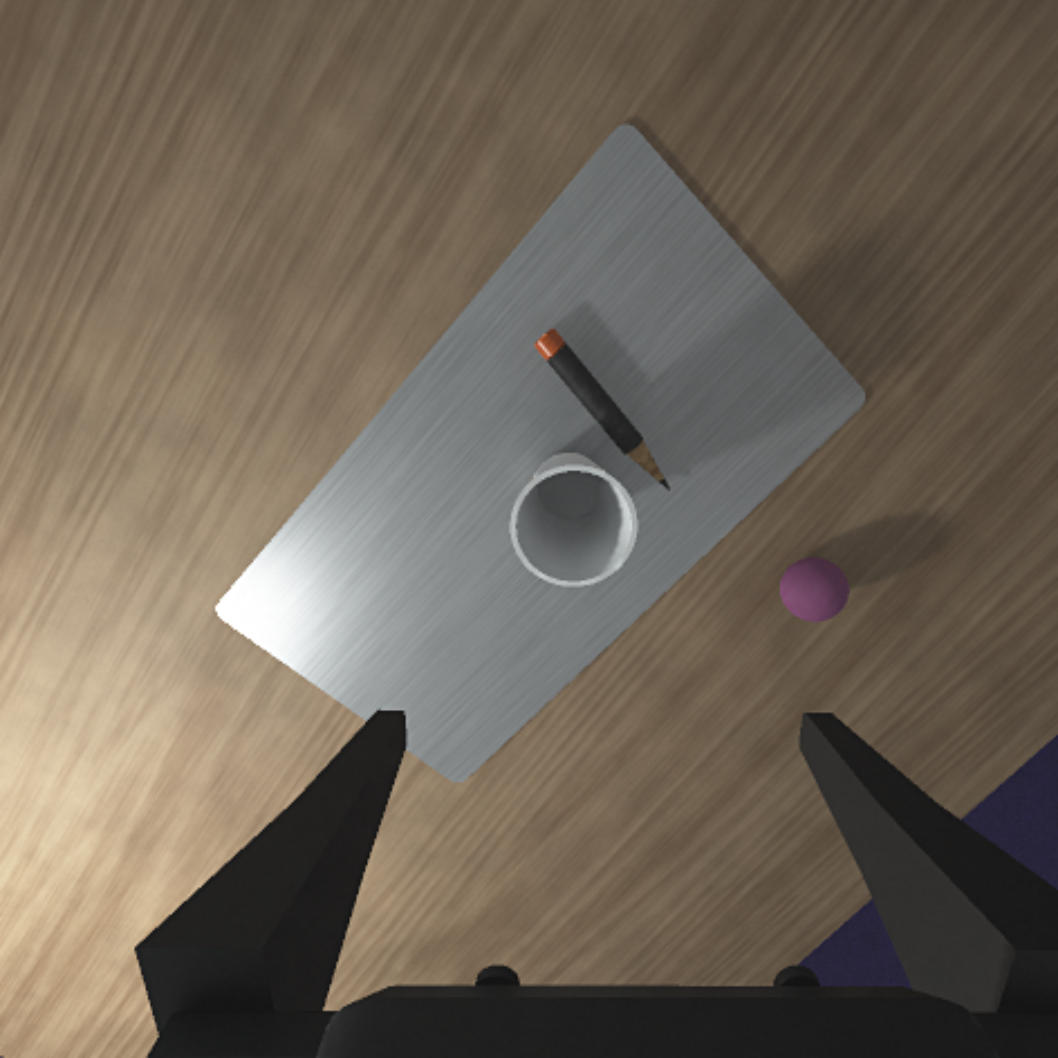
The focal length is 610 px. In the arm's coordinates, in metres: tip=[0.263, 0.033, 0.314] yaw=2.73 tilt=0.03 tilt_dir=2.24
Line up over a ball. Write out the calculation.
Ball: pixel (814, 588)
Where the gripper would land: (568, 477)
Error right in the image: about 0.157 m
Error up in the image: about -0.064 m
Image right, in the arm's axes = (cos(yaw), sin(yaw)) = (cos(2.73), sin(2.73)) = (-0.916, 0.400)
Image up, in the arm's axes = (-sin(yaw), cos(yaw)) = (-0.400, -0.916)
Move = error right * image right + error up * image up = 0.157 * (-0.916, 0.400) + (-0.064) * (-0.400, -0.916) = (-0.118, 0.121) m
Goal = tip + move = (0.263, 0.033) + (-0.118, 0.121) = (0.145, 0.154) m
Distance to move = sqrt((-0.118)^2 + 0.121^2) = 0.169 m
Lined up already (within 0.02 m)? 0.169 >= 0.02, so no
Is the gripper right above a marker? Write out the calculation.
Marker: pixel (597, 402)
Where the gripper would land: (568, 477)
Error right in the image: about 0.016 m
Error up in the image: about 0.048 m
Image right, in the arm's axes = (cos(yaw), sin(yaw)) = (cos(2.73), sin(2.73)) = (-0.916, 0.400)
Image up, in the arm's axes = (-sin(yaw), cos(yaw)) = (-0.400, -0.916)
Move = error right * image right + error up * image up = 0.016 * (-0.916, 0.400) + 0.048 * (-0.400, -0.916) = (-0.034, -0.038) m
Goal = tip + move = (0.263, 0.033) + (-0.034, -0.038) = (0.229, -0.005) m
Distance to move = sqrt((-0.034)^2 + (-0.038)^2) = 0.051 m
Lined up (within 0.02 m)? 0.051 >= 0.02, so no
